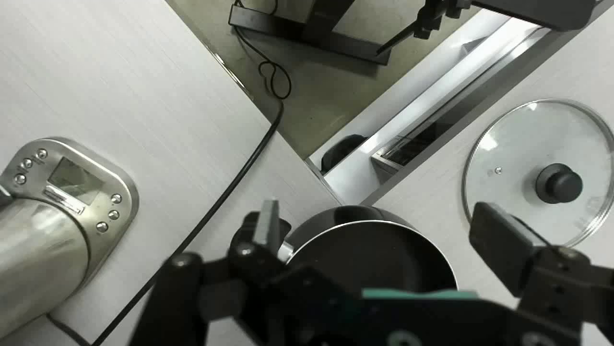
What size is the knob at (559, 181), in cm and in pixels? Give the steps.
Physical size ≈ 6.2 cm
Edge pixels: (559, 163), (559, 203)
Apparent size = 203 − 163 = 40 px
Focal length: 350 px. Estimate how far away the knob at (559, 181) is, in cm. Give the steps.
Distance = focal length × physical size / apparent size = 350 × 6.2 / 40 = 54.2 cm
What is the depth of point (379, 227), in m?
0.505
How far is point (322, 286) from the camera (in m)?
0.092
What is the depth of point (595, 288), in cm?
11.1
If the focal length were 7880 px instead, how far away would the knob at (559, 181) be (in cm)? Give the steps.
Distance = focal length × physical size / apparent size = 7880 × 6.2 / 40 = 1221.4 cm
